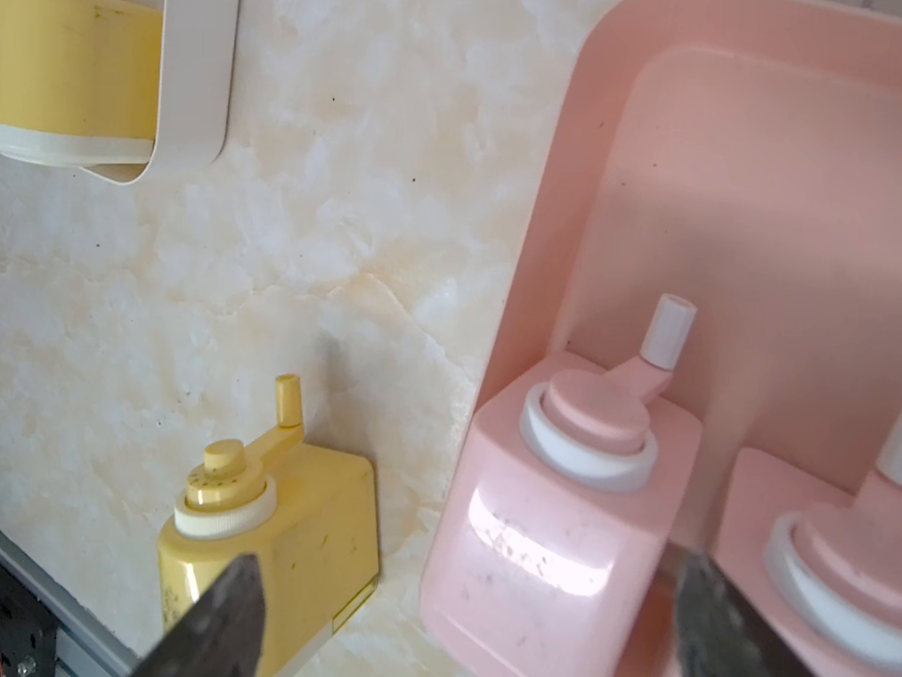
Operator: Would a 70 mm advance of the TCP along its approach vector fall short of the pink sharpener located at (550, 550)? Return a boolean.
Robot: False
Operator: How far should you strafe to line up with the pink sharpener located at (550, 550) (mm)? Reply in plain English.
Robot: Roughly 18 mm to the right for the pink sharpener located at (550, 550).
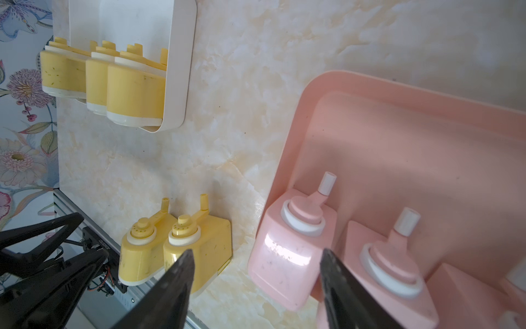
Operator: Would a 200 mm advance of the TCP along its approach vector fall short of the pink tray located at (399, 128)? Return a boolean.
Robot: False
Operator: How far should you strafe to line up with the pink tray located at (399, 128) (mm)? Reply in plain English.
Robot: Roughly 122 mm to the right for the pink tray located at (399, 128).
